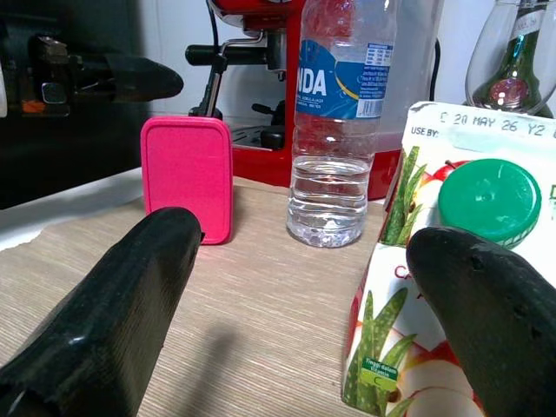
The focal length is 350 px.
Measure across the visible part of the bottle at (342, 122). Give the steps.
Real size ~ 5.7 cm
Opposite edges: (295, 118), (377, 125)
Size in pixels = sqrt((377 - 295)**2 + (125 - 118)**2) = 82 px
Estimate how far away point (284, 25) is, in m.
0.356
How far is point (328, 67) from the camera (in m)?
0.218
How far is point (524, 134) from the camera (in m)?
0.118
